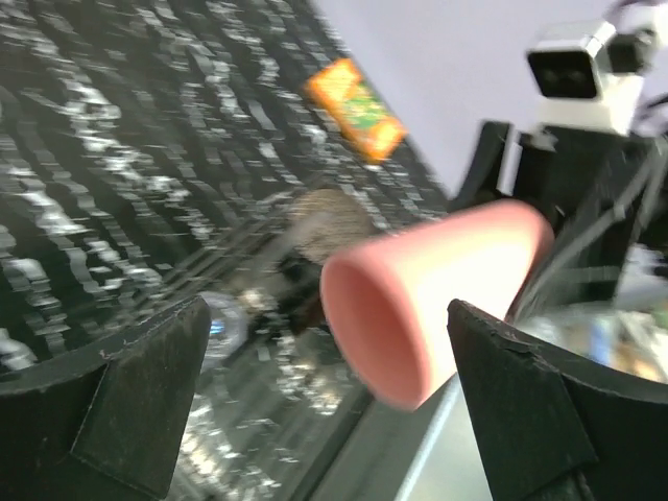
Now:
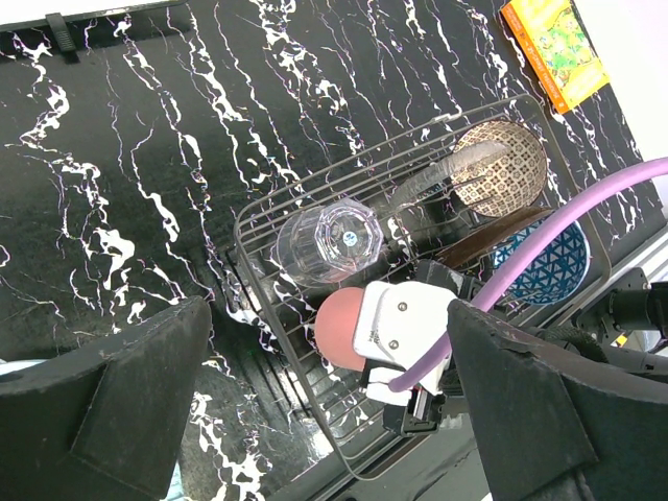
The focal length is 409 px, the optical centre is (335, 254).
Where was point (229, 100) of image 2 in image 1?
[66, 214]
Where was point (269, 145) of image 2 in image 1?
[119, 249]
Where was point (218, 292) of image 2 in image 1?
hidden
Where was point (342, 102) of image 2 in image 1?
[186, 193]
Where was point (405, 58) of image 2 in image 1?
[236, 142]
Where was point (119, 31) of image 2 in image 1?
out of view
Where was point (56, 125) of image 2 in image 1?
out of view
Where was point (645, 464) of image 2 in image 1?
on the gripper
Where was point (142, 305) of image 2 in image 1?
hidden
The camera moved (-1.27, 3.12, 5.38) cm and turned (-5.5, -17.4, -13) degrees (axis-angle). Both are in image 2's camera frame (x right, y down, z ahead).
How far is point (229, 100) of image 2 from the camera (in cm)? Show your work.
In image 1: (66, 214)
Lens distortion: small
Corrected for the turn = (66, 214) rotated by (5.5, 17.4, 13) degrees = (232, 142)
Disparity in y = 142 - 100 = 42 px
Pixels from centre = 142 - 254 = -112 px
Depth = (focal length × move down - pixels from centre × move ahead) / disparity = (409 × 3.12 - (-112) × 5.38) / 42 = (1276.08 - (-602.56)) / 42 = 1878.64 / 42 = 44.7 cm
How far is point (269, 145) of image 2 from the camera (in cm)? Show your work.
In image 1: (119, 249)
Lens distortion: small
Corrected for the turn = (119, 249) rotated by (5.5, 17.4, 13) degrees = (268, 181)
Disparity in y = 181 - 145 = 36 px
Pixels from centre = 181 - 254 = -73 px
Depth = (focal length × move down - pixels from centre × move ahead) / disparity = (409 × 3.12 - (-73) × 5.38) / 36 = (1276.08 - (-392.74)) / 36 = 1668.82 / 36 = 46.4 cm
